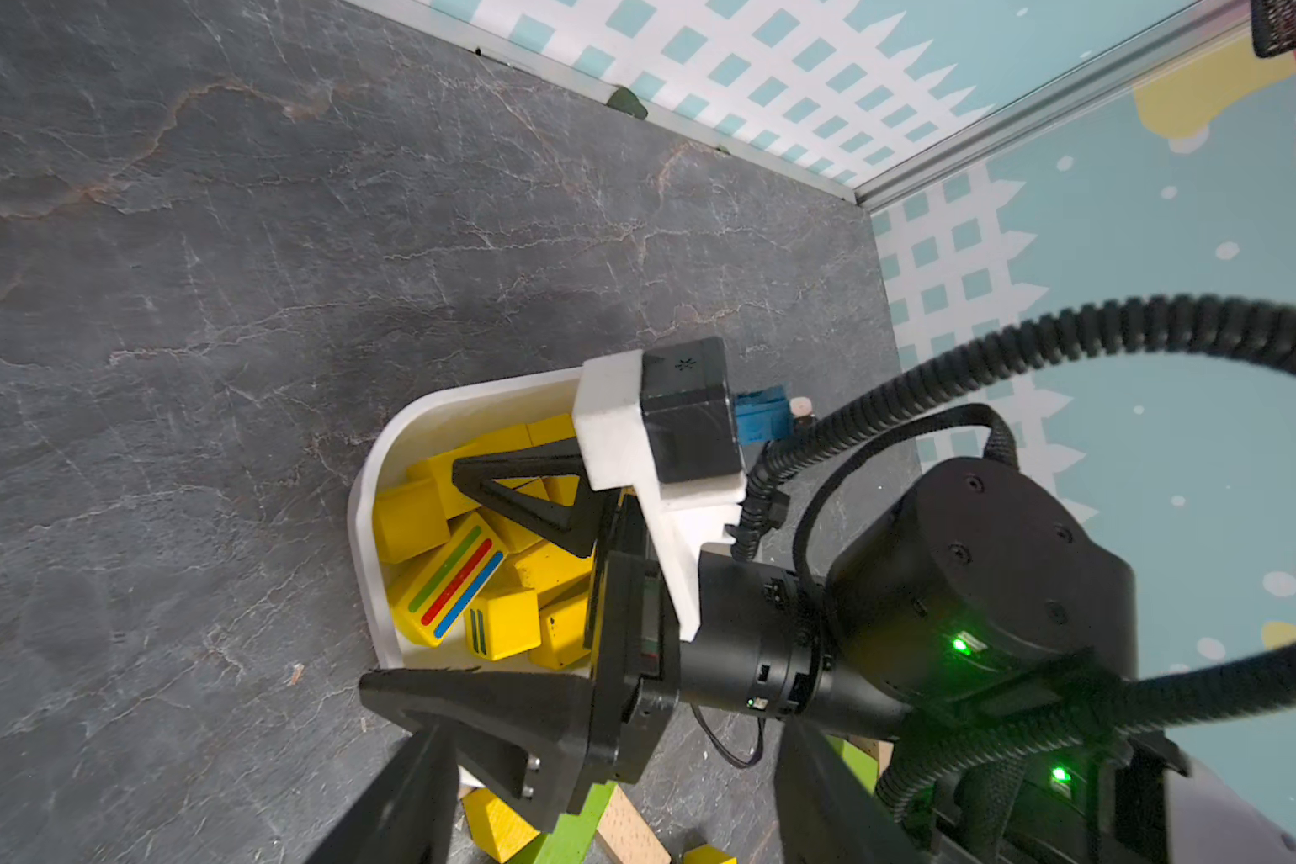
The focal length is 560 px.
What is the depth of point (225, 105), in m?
0.271
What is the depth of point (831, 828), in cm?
7.3
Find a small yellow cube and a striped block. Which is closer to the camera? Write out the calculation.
Small yellow cube: pixel (714, 863), depth ~ 36.4 cm
Striped block: pixel (444, 579), depth ~ 26.9 cm
Compare the depths: 26.9 < 36.4
Closer to the camera: striped block
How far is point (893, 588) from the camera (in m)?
0.180
